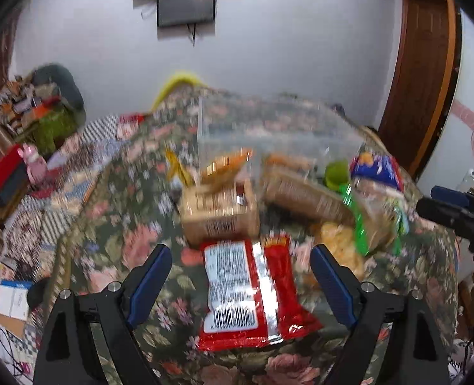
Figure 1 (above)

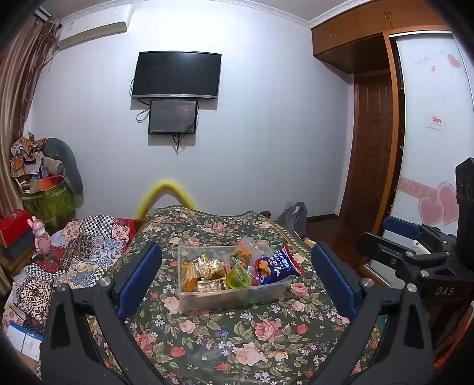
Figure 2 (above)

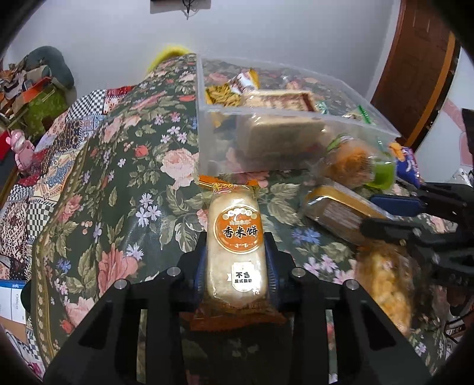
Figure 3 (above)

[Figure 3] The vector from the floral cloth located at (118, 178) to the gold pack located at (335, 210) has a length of 198 millimeters.
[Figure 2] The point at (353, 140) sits 1892 millimeters from the camera.
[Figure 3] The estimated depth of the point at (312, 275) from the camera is 73 millimeters.
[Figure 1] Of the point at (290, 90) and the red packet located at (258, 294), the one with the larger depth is the point at (290, 90).
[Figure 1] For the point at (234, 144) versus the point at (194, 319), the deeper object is the point at (234, 144).
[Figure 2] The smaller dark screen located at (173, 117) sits 1301 millimeters from the camera.
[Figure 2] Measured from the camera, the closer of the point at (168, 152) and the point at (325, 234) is the point at (168, 152).
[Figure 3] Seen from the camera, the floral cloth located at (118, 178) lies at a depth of 157 millimeters.
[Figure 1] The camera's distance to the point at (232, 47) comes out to 1146 millimeters.
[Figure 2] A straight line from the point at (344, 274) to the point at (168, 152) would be 1560 millimeters long.
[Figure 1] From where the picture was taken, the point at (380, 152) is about 383 millimeters away.
